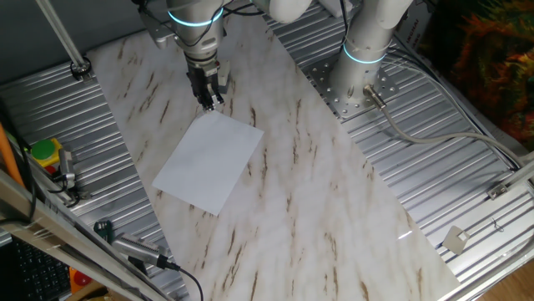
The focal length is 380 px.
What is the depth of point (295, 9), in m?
0.65
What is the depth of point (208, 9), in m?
0.67
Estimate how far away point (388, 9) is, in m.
0.90
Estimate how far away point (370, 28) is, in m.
0.98
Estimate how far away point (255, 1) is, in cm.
66.5
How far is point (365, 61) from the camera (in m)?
1.08
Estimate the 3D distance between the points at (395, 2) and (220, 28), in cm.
43.2
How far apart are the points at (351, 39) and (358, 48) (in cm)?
3.1
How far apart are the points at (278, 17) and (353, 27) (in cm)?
43.9
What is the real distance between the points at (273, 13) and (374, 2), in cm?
37.3
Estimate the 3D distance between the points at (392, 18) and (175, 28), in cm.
54.5
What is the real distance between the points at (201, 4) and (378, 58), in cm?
60.8
